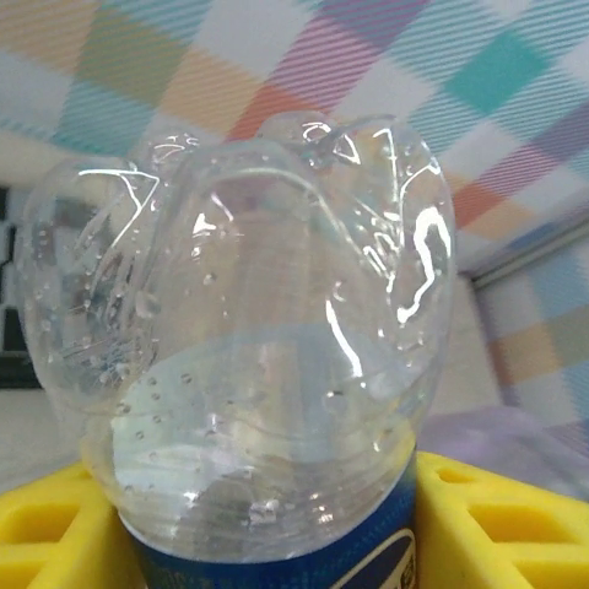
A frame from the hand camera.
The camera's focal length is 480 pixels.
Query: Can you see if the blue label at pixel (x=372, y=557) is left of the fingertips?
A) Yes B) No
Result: B
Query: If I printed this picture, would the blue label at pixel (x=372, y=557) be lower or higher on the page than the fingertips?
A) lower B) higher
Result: A
